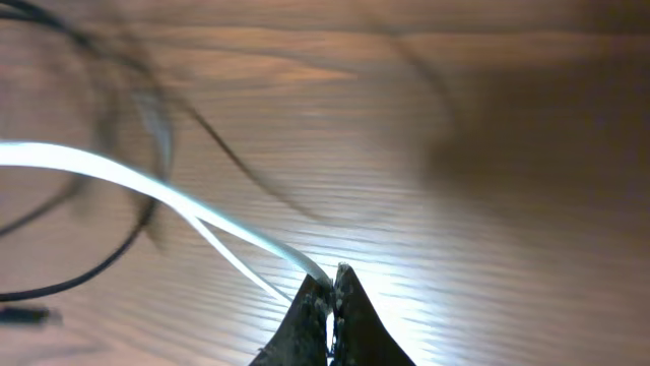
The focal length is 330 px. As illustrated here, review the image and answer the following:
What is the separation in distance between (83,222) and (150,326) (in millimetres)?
90

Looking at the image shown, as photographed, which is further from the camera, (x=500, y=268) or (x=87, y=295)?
(x=87, y=295)

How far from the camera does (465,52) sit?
0.505 ft

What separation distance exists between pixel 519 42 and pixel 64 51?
29.0cm

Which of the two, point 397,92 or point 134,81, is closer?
point 397,92

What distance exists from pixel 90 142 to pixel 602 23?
0.975 feet

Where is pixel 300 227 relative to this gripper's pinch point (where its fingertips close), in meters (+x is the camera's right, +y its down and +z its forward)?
(-0.012, -0.010, 0.087)

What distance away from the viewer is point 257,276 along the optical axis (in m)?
0.191

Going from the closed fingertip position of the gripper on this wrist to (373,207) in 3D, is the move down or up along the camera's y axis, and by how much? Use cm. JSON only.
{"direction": "up", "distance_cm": 2.1}

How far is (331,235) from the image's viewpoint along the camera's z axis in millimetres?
176

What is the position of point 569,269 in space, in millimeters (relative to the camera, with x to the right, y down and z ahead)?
(108, 39, 143)

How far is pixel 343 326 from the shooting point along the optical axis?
6.6cm

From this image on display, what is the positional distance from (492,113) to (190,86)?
0.169 m

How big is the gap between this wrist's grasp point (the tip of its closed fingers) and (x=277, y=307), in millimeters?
103

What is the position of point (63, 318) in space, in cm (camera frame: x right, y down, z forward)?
(-19.2, 10.2, 24.3)

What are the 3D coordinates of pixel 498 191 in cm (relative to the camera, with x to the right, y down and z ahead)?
(8.1, 0.5, 15.1)

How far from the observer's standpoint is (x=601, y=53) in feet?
0.451

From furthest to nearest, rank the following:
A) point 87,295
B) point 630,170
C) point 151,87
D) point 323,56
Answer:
point 87,295 → point 151,87 → point 323,56 → point 630,170

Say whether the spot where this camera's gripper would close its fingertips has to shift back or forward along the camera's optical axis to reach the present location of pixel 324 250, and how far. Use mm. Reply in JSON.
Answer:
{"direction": "forward", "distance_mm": 83}

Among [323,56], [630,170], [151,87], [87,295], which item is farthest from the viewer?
[87,295]

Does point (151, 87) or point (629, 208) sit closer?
point (629, 208)

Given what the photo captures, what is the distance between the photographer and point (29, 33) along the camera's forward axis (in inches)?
9.68

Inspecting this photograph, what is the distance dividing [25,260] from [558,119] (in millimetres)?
363

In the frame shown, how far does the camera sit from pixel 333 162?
175 millimetres

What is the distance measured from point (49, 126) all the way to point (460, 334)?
304 millimetres

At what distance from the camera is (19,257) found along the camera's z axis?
0.256 meters

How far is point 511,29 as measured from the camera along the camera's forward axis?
0.148 m
